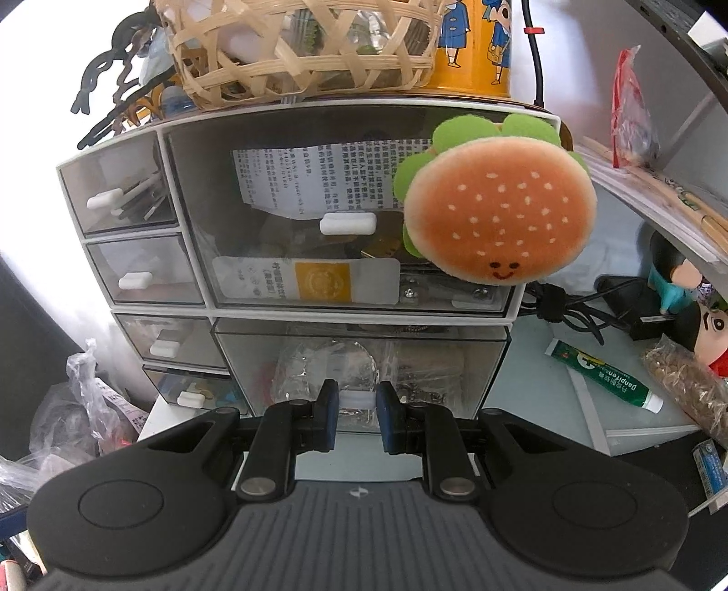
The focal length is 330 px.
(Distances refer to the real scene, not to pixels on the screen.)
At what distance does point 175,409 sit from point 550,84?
382mm

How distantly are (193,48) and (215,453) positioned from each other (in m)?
0.11

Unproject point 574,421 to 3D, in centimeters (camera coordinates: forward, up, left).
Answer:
(19.5, -8.1, -15.3)

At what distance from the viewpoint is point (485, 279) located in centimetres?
10.3

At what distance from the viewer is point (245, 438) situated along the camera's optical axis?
0.08m

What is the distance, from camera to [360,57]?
7.5 cm

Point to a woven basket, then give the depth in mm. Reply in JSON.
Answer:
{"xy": [300, 50], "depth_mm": 70}

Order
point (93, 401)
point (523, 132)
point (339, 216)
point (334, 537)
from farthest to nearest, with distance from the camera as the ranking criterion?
1. point (93, 401)
2. point (339, 216)
3. point (523, 132)
4. point (334, 537)

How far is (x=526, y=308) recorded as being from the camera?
274 mm

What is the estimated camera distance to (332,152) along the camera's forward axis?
10.9 cm

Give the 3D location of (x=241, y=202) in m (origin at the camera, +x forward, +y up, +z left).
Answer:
(0.128, 0.043, 0.048)

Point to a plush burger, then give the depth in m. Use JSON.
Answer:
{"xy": [496, 213], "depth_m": 0.084}

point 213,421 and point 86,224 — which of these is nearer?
point 213,421

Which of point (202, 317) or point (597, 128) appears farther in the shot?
point (597, 128)

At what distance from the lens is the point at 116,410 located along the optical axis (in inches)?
14.18

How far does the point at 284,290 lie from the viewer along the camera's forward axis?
148mm

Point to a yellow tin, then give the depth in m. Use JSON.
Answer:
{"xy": [473, 45], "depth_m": 0.127}

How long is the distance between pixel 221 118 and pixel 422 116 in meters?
0.07

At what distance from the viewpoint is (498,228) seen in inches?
3.41

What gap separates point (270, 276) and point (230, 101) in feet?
0.25

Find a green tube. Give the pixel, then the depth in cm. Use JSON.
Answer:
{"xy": [600, 375], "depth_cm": 21.6}
